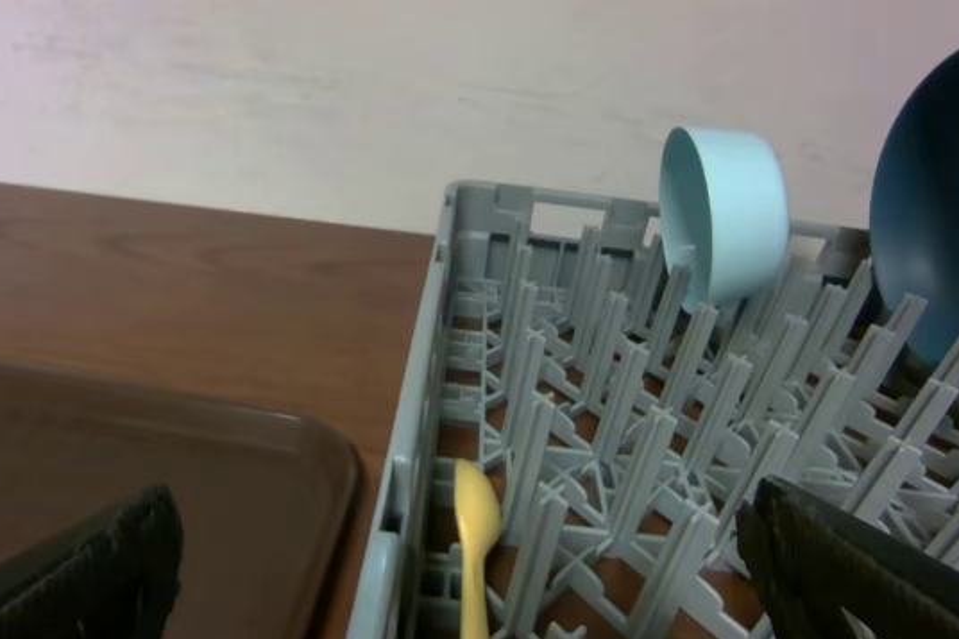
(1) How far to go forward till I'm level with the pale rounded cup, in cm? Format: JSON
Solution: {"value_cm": 24.8}
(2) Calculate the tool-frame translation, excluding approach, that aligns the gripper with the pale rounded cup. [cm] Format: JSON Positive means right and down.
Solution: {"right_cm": 14.5, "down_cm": -1.1}
